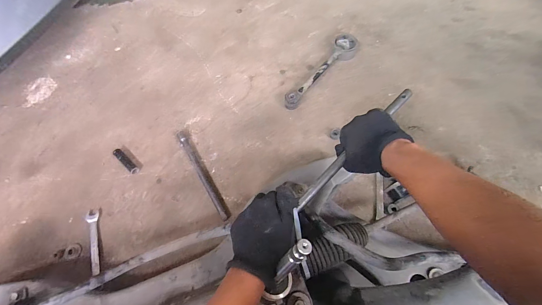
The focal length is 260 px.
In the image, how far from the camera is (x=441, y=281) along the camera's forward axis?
307 millimetres

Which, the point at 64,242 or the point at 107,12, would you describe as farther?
the point at 107,12

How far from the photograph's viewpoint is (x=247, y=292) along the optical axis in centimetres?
29.0

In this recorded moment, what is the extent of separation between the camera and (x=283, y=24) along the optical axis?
0.824m

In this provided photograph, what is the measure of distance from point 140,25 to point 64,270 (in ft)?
2.347

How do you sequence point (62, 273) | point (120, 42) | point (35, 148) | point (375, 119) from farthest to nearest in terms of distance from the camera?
1. point (120, 42)
2. point (35, 148)
3. point (62, 273)
4. point (375, 119)

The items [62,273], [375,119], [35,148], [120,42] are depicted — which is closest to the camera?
[375,119]

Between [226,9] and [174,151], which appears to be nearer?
[174,151]

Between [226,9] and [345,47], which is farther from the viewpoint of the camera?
[226,9]

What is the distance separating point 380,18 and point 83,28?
3.087 feet

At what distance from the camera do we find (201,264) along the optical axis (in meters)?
0.455

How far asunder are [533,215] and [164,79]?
0.777 m

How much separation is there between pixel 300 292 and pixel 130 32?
2.852 ft

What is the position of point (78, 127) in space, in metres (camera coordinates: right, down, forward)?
(-0.488, -0.065, 0.650)

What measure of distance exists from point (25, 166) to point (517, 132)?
1190mm

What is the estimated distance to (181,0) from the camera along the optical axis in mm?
871

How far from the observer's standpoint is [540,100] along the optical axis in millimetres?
658

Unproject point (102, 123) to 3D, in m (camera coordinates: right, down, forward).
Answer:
(-0.429, -0.073, 0.654)

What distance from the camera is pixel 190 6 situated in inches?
33.83

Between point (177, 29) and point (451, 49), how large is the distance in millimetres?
831

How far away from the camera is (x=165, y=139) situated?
63.8 centimetres

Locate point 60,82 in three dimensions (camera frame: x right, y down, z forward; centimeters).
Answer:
(-58.8, -19.7, 71.7)

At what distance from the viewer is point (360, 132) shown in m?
0.409
